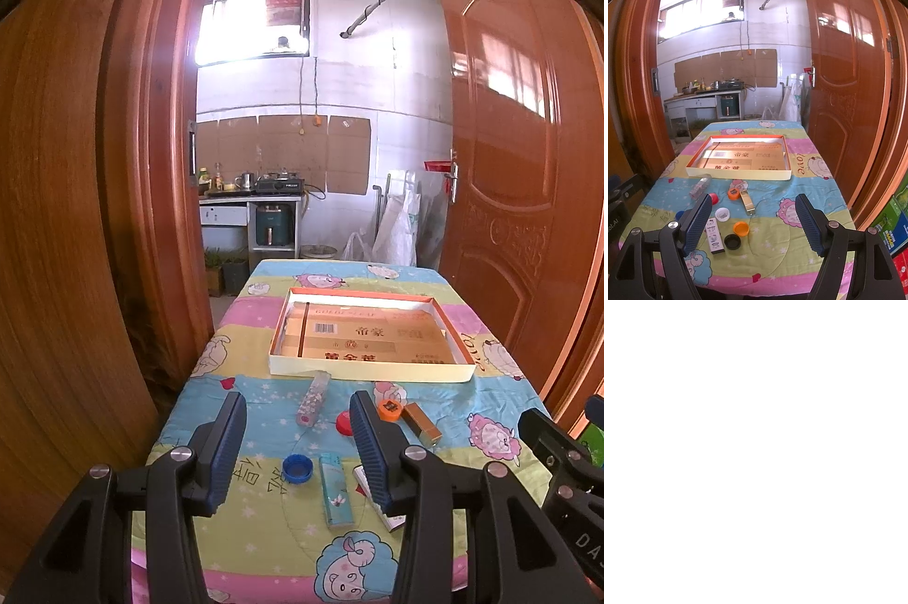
Along the camera's viewing axis, the shallow cardboard tray at (737, 175) is 0.373 m out.
The depth at the orange cap at (741, 228) is 0.244 m.
As the crow flies, the black cap at (732, 241) to the cartoon sheep cloth at (803, 184) is 0.231 m.
Comparing how far the white patterned box at (715, 235) and the white cap at (722, 214) are from the camera, the farther is the white cap.
